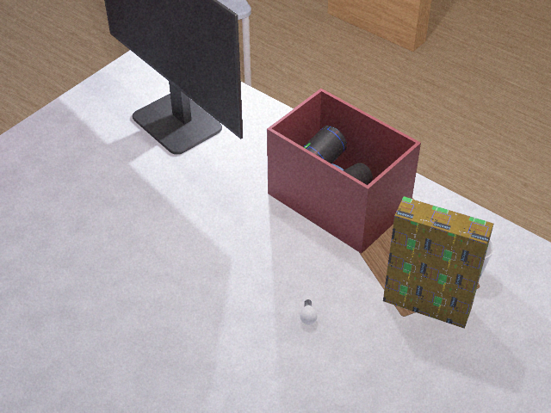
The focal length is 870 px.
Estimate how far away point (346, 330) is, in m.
1.91
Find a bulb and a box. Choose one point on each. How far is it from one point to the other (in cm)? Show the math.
Bulb: pixel (308, 313), depth ≈ 189.5 cm
Box: pixel (436, 261), depth ≈ 179.4 cm
Offset in the image plane ≈ 28.7 cm
Depth offset = 189.5 − 179.4 = 10.1 cm
Distance = √(offset in the image plane² + depth offset²) = √(28.7² + 10.1²) = 30.4 cm
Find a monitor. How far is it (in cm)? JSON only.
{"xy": [188, 64], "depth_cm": 214.6}
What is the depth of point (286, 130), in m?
2.09
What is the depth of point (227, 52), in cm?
196.9
